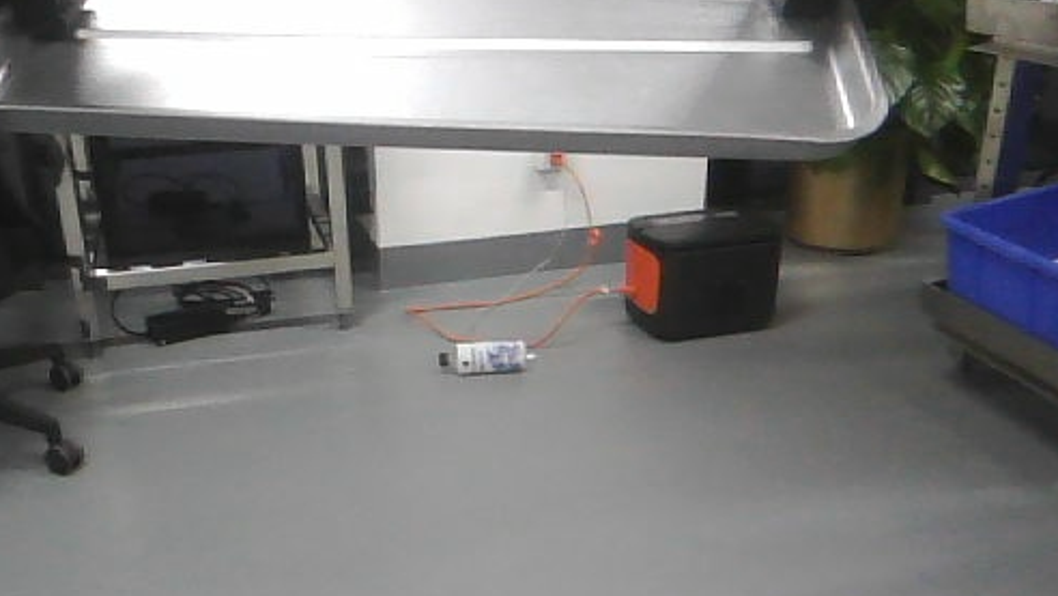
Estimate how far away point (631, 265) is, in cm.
248.2
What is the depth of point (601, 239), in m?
2.815
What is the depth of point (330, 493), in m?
1.843
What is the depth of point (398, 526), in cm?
176.8
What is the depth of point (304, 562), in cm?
167.7
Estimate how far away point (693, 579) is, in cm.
159.5
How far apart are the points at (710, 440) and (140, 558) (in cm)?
100.2
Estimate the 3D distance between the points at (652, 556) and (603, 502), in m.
0.177
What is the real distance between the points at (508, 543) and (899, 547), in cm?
61.2
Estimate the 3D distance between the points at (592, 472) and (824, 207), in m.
1.303
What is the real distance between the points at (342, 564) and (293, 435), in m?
0.414
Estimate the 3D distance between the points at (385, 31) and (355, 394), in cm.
191.0
